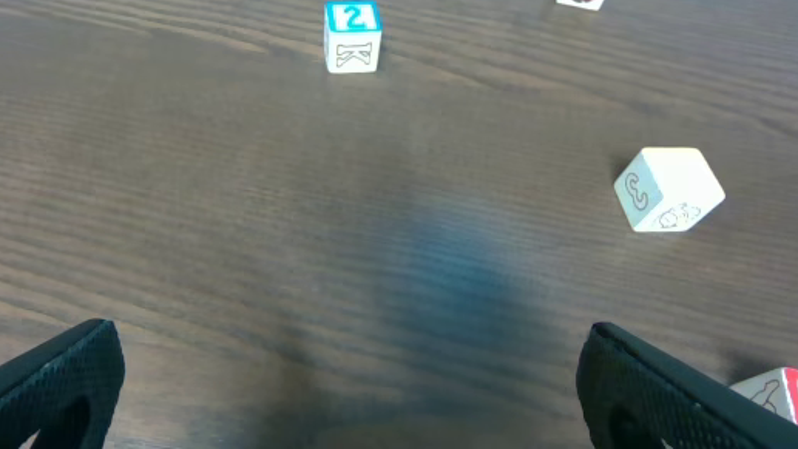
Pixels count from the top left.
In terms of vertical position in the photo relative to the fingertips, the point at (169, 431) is further down.
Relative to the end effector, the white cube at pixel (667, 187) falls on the right.
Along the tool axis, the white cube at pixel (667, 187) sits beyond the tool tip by 13 centimeters.
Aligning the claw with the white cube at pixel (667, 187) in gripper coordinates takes 15 centimeters to the right and 3 centimeters down.
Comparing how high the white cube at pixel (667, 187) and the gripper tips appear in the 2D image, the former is higher.
